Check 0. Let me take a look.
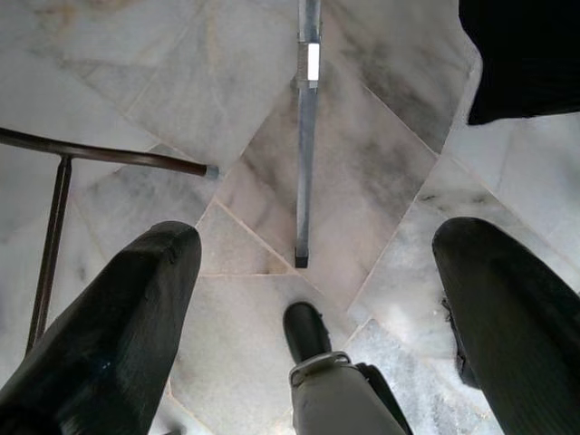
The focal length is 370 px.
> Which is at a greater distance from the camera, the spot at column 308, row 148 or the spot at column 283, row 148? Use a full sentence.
Of the spot at column 308, row 148 and the spot at column 283, row 148, the one sitting further away is the spot at column 283, row 148.
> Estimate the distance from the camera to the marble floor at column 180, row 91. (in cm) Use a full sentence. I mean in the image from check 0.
The scene depth at the marble floor at column 180, row 91 is 67.2 cm.
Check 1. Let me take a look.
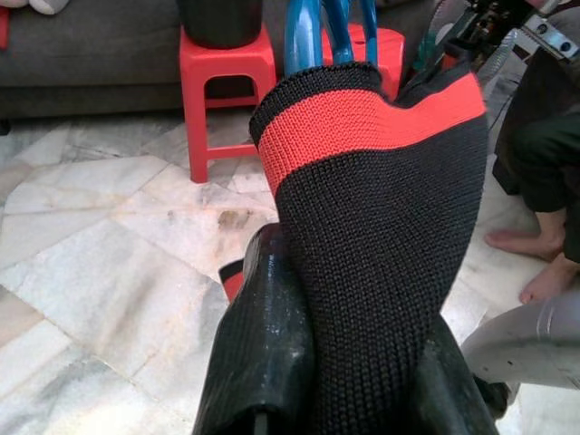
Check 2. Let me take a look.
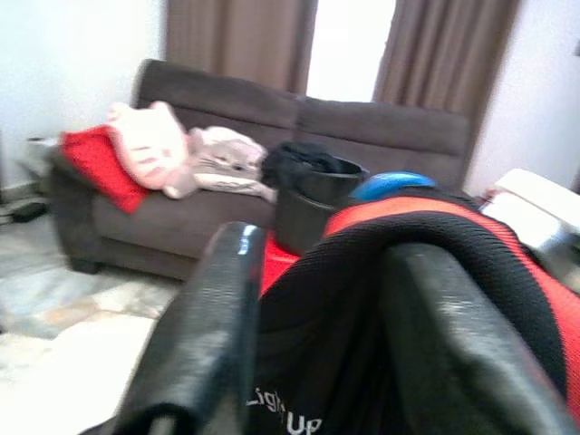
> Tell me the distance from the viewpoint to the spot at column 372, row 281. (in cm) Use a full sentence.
The spot at column 372, row 281 sits 9.5 cm from the camera.
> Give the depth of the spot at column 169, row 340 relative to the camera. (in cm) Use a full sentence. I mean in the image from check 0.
The camera sees the spot at column 169, row 340 at a depth of 8.1 cm.
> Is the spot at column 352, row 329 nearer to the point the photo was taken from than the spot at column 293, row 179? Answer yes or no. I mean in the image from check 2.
yes
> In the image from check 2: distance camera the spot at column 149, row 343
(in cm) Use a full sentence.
The range from the camera to the spot at column 149, row 343 is 6.0 cm.
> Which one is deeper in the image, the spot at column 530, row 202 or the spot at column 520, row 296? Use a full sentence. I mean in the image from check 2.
Depth comparison of the spot at column 520, row 296 and the spot at column 530, row 202: the farther is the spot at column 530, row 202.
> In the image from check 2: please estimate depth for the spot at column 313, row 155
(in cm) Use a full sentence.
The distance from the camera to the spot at column 313, row 155 is 106.1 cm.
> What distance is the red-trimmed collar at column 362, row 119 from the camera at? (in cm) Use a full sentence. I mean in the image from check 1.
The scene depth at the red-trimmed collar at column 362, row 119 is 7.0 cm.
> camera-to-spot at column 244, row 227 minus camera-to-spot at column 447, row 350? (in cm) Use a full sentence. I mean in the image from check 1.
Depth-wise, the spot at column 244, row 227 exceeds the spot at column 447, row 350 by 109.9 cm.
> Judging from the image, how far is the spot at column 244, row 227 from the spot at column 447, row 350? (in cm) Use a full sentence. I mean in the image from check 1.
The spot at column 447, row 350 lies at a distance from the spot at column 244, row 227 of about 111.4 cm.
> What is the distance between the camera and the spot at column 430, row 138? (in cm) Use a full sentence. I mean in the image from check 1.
In camera coordinates, the spot at column 430, row 138 has a depth of 8.0 cm.
